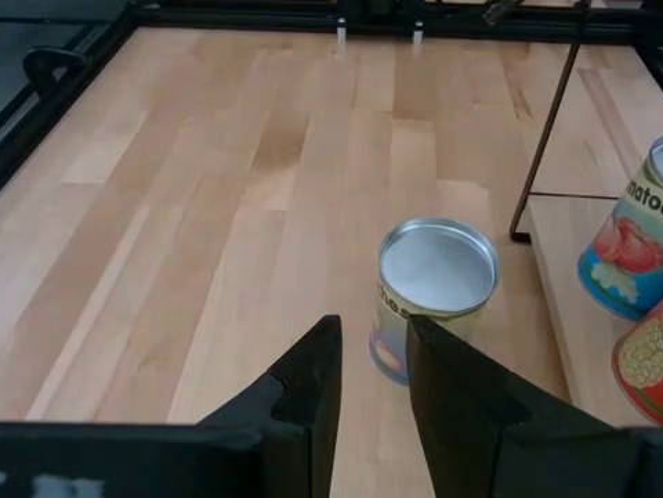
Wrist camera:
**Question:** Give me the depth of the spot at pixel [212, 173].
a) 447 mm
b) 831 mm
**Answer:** a)

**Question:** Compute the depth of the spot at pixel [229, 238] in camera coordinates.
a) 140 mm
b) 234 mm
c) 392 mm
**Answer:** c)

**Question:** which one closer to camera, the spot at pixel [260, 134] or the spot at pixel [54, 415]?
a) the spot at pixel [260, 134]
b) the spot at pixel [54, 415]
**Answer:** b)

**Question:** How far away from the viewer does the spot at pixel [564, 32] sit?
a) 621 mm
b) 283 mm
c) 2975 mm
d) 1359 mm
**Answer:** a)

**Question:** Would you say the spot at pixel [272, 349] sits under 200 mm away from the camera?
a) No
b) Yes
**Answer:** a)

